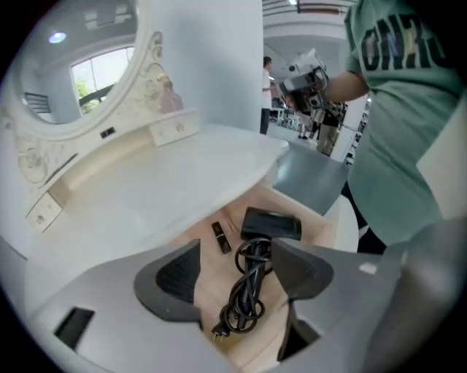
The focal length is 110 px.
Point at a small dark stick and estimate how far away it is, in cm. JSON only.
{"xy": [220, 237], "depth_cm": 23.9}
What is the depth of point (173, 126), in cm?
31.1
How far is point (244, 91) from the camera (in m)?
0.60
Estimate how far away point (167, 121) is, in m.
0.29
